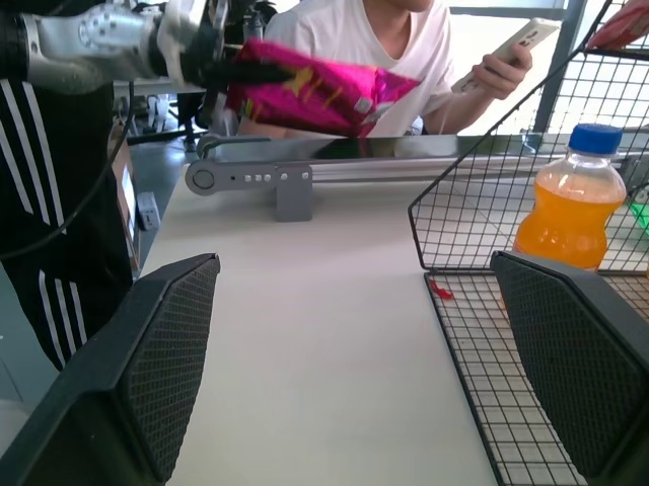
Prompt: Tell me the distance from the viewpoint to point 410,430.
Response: 25.0 cm

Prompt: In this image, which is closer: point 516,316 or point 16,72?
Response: Point 516,316

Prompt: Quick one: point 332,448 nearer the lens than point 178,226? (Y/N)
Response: Y

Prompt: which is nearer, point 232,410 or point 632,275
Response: Point 232,410

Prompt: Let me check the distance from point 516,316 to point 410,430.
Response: 19.0 cm

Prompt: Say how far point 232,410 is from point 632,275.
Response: 39.8 cm

